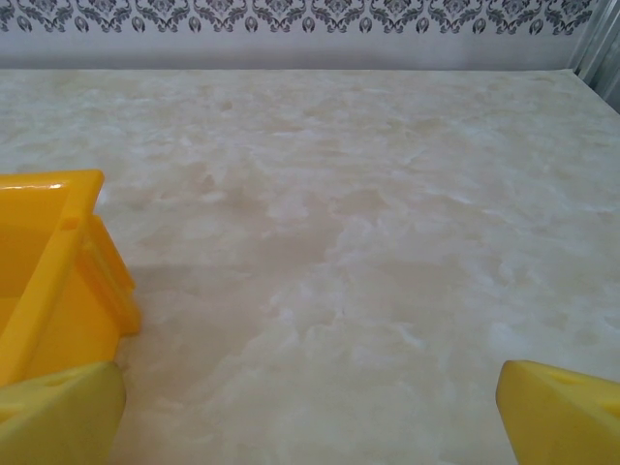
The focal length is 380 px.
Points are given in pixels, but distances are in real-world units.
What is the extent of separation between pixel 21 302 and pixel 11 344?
1.5 cm

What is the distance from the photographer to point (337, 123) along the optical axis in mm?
339

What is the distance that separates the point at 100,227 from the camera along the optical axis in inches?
6.04

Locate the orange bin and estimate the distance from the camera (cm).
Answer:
(47, 271), 12.6 cm

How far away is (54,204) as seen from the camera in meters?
0.166

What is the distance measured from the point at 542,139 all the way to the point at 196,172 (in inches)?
11.44

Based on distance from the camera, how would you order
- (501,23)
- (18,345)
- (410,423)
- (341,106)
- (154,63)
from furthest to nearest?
1. (154,63)
2. (501,23)
3. (341,106)
4. (410,423)
5. (18,345)

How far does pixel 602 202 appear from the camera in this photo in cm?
26.7

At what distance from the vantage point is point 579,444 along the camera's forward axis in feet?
0.222

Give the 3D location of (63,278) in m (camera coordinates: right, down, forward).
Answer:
(-0.083, 0.014, 0.127)

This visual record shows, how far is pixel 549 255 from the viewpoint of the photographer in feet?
0.767

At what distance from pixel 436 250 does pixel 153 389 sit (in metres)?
0.174

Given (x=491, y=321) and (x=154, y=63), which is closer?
(x=491, y=321)

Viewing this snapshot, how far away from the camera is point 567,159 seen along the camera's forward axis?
0.303m

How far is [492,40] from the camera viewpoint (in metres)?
0.405

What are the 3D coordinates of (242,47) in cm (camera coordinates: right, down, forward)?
(-7.4, -20.5, 41.3)

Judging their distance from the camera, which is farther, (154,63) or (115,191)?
(154,63)
